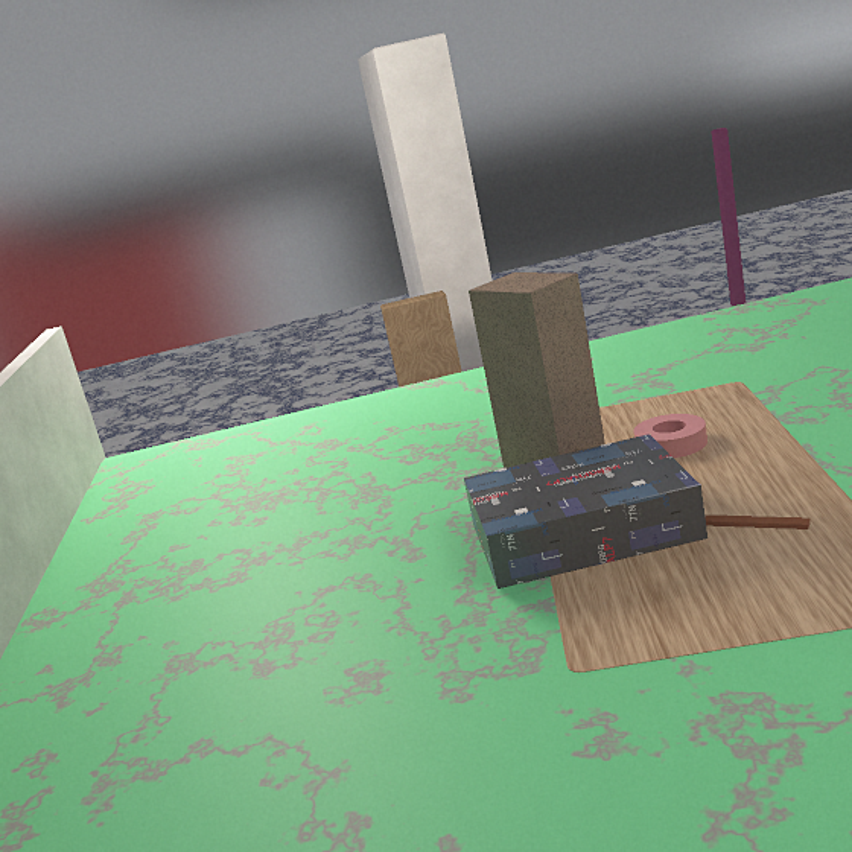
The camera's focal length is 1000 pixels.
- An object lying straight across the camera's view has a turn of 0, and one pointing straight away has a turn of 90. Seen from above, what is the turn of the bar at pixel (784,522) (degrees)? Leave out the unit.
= 28
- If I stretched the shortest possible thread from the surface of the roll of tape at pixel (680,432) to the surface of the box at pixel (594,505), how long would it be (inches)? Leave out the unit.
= 2
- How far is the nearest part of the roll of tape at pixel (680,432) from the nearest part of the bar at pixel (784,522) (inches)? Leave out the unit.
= 5
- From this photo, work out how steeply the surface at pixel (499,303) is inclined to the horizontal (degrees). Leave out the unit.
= 90
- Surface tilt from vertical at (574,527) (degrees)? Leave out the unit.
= 0
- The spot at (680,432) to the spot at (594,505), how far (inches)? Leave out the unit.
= 9
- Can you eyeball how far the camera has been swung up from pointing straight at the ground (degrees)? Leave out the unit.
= 71
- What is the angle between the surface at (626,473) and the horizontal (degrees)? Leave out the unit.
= 0
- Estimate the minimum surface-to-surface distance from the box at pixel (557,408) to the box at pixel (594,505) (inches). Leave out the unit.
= 1
